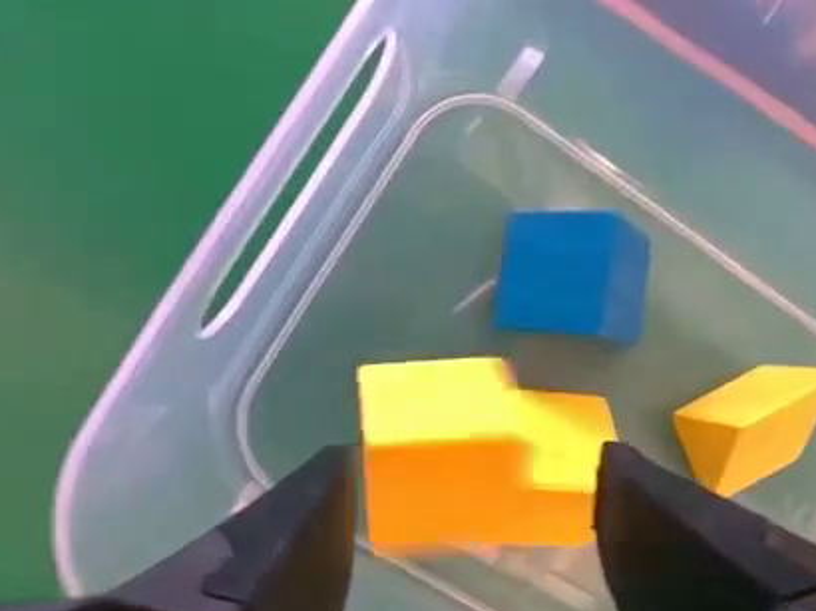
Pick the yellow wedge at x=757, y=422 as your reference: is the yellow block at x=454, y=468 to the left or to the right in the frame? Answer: Left
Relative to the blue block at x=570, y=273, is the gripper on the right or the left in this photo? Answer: Left
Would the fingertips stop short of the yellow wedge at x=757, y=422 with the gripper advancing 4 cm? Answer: Yes
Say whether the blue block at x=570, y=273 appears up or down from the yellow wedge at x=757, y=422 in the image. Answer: Up
